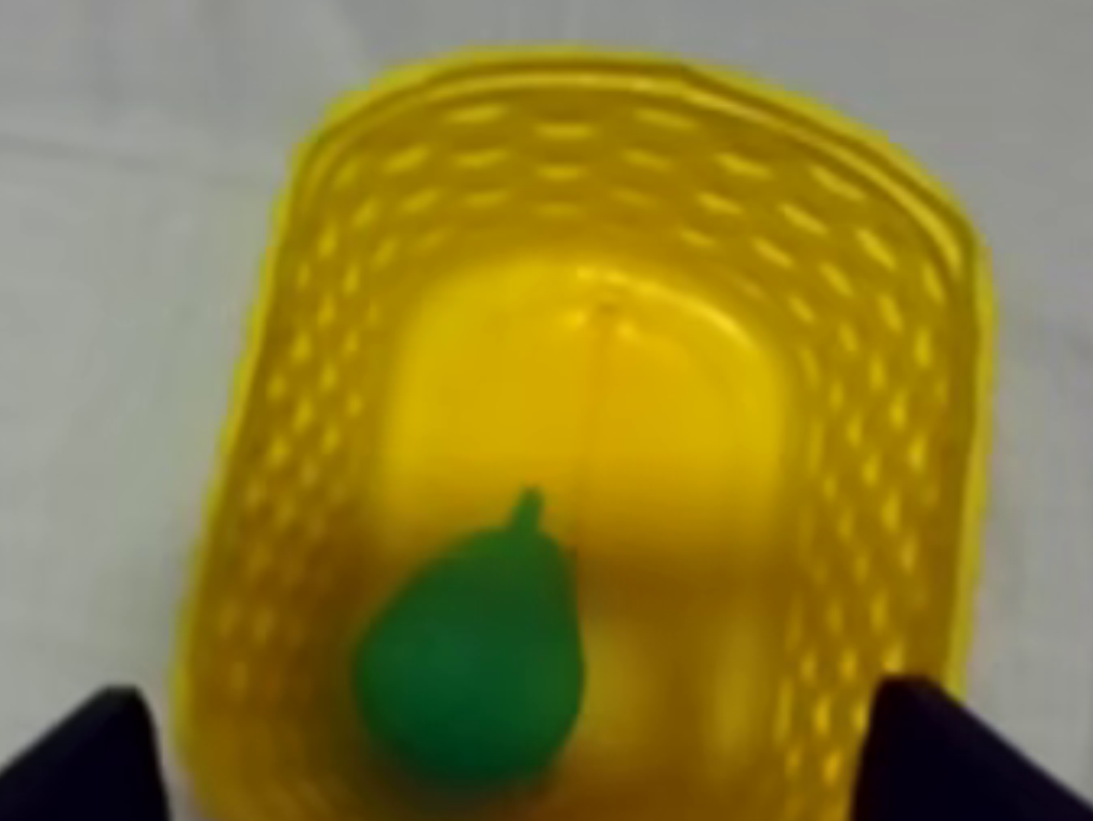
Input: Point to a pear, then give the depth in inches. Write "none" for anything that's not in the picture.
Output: (475,660), 13 inches
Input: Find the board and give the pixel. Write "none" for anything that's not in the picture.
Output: none
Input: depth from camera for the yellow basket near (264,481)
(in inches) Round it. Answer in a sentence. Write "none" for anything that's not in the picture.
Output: The camera is 12 inches from the yellow basket near (264,481).
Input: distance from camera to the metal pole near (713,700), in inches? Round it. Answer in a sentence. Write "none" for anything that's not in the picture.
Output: none
